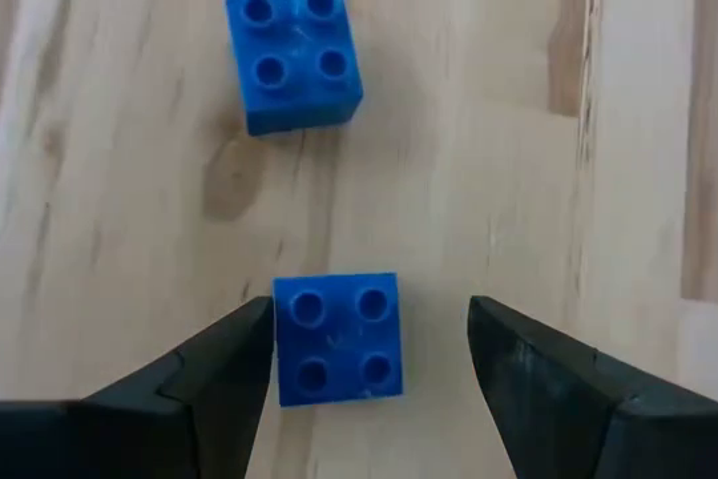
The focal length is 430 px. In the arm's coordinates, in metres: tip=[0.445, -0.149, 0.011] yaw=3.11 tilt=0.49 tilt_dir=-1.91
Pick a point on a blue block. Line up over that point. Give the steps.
Blue block: pixel (294, 45)
Going straight down, the gripper lands at: (376, 318)
Offset right in the picture ~ -0.022 m
Offset up in the picture ~ 0.069 m
Picture right, in the arm's axes = (cos(yaw), sin(yaw)) = (cos(3.11), sin(3.11)) = (-1.000, 0.032)
Picture up, in the arm's axes = (-sin(yaw), cos(yaw)) = (-0.032, -1.000)
Move = offset right * picture right + offset up * picture up = -0.022 * (-1.000, 0.032) + 0.069 * (-0.032, -1.000) = (0.020, -0.070) m
Target = tip + move = (0.445, -0.149) + (0.020, -0.070) = (0.465, -0.219) m
Length of the move = sqrt(0.020**2 + (-0.070)**2) = 0.073 m
Lined up before the move (within 0.02 m)? 0.073 >= 0.02, so no
